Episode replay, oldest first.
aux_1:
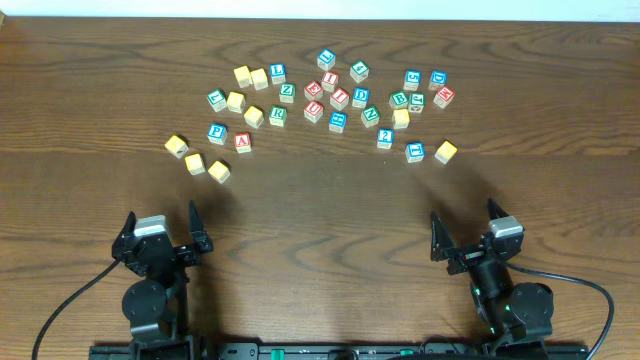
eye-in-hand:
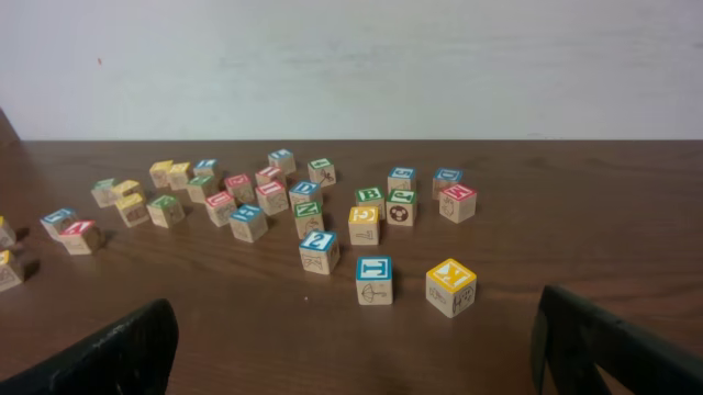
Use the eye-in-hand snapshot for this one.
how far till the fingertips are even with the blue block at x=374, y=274 Only counting the approach direction, the blue block at x=374, y=274 is forward of the fingertip plane by 17.6 cm.
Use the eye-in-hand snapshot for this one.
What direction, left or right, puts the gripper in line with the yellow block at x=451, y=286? Relative to the gripper, the yellow block at x=451, y=286 is on the right.
